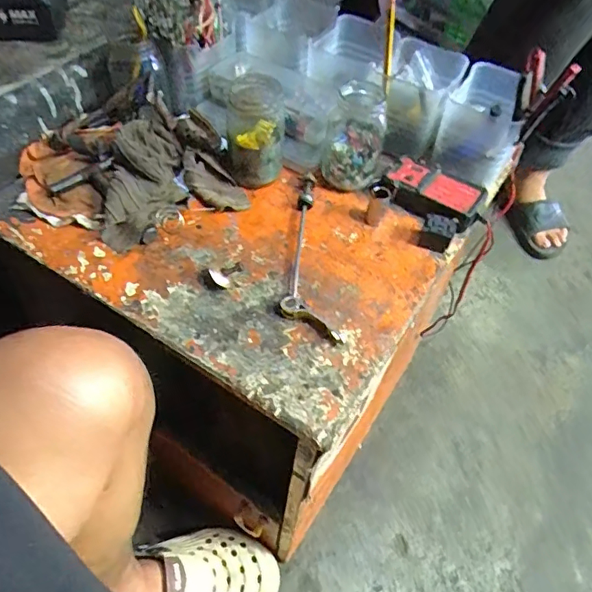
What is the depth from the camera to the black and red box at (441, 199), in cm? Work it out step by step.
Edges: (385, 174), (478, 214)
Actual size parallel to the image plane ~ 11.2 cm
Size in pixels = sqrt((478 - 385)**2 + (214 - 174)**2) = 101 px
Focal length ~ 520 px
Depth = focal length * actual size / size in pixels = 520 * 11.2 / 101 = 57.7 cm
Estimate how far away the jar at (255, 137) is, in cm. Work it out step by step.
Edges: (255, 72), (255, 188)
Actual size parallel to the image plane ~ 12.5 cm
Size in pixels = 188 - 72 = 116 px
Depth = focal length * actual size / size in pixels = 520 * 12.5 / 116 = 56.0 cm
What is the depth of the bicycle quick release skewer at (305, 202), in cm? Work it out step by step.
Edges: (308, 174), (339, 344)
Actual size parallel to the image plane ~ 17.3 cm
Size in pixels = sqrt((339 - 308)**2 + (344 - 174)**2) = 173 px
Depth = focal length * actual size / size in pixels = 520 * 17.3 / 173 = 52.0 cm
